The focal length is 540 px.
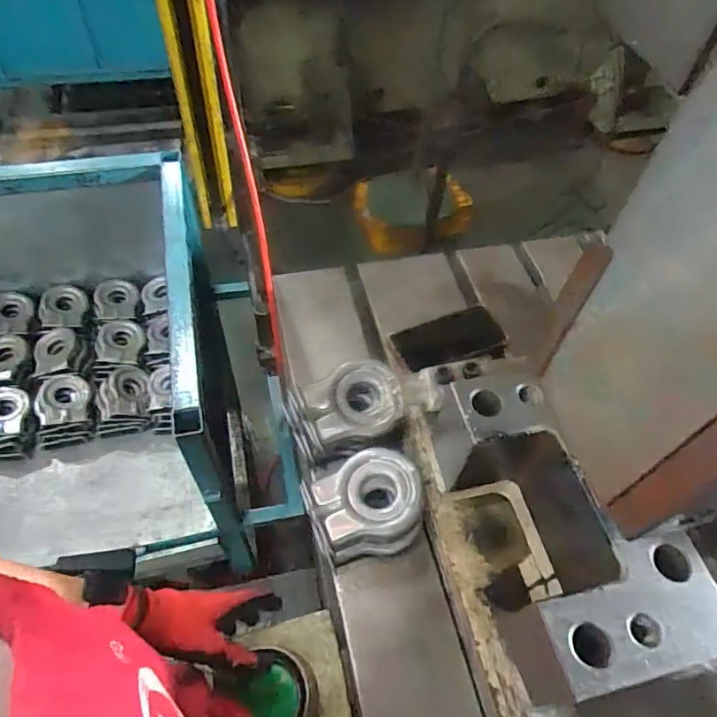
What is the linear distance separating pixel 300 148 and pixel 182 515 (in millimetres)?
1729

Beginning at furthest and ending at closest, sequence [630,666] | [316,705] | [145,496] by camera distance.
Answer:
[145,496] → [316,705] → [630,666]

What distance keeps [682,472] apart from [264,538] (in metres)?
1.348

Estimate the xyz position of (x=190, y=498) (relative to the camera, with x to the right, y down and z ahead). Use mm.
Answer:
(-319, 265, 1021)

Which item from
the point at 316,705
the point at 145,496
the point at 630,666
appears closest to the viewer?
the point at 630,666

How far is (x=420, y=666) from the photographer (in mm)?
547

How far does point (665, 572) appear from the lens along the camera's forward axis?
0.378 meters

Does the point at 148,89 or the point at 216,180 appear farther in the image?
the point at 148,89

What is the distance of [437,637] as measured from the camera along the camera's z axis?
55.7cm

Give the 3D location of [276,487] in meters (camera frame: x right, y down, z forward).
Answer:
(-0.263, 0.417, 1.736)

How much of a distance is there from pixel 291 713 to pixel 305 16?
6.499 feet

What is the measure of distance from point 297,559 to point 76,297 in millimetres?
840

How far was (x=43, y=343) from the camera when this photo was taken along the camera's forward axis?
3.558 ft

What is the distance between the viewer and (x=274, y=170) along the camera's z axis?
2.288 metres

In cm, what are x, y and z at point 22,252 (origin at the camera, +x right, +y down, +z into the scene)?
(-65.4, -20.7, 104.8)

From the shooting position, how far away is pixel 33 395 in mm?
1033

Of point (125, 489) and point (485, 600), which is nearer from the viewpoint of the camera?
point (485, 600)

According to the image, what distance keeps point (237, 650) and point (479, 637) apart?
22.8 centimetres

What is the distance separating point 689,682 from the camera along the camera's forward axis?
1.408ft

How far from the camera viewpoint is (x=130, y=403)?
3.409 ft

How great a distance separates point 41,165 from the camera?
91.4 cm

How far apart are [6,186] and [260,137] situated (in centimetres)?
146.0

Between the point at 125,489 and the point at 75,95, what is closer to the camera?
the point at 125,489
